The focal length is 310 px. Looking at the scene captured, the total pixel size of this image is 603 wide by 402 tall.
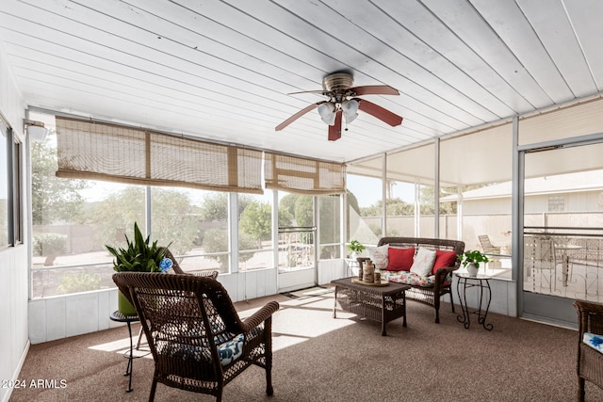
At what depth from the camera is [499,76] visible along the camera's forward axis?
2.75 meters

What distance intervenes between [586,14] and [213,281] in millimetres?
2712

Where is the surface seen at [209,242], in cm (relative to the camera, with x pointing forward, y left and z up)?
(466, 136, -61)

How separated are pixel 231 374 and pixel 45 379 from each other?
179cm

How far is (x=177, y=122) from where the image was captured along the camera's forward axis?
13.0ft

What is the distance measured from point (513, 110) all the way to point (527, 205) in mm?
1149

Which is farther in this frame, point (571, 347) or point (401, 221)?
point (401, 221)

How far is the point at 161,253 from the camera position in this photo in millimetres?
2498

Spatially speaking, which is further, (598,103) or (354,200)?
(354,200)

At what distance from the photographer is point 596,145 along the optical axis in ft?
10.8

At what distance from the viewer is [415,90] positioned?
3.02 m

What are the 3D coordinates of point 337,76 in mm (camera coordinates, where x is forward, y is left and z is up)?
(2605, -300, 1029)

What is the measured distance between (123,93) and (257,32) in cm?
170

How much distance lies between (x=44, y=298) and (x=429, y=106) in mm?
4614

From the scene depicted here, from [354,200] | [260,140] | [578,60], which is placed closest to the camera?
[578,60]

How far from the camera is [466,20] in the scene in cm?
198

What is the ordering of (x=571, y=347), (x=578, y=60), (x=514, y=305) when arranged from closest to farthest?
1. (x=578, y=60)
2. (x=571, y=347)
3. (x=514, y=305)

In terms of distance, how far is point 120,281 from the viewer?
185cm

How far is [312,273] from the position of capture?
5988mm

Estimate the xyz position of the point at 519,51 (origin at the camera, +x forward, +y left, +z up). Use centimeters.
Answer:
(234, -162, 111)

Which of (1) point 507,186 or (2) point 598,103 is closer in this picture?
(2) point 598,103

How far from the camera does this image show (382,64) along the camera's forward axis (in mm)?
2512

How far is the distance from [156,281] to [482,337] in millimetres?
3222
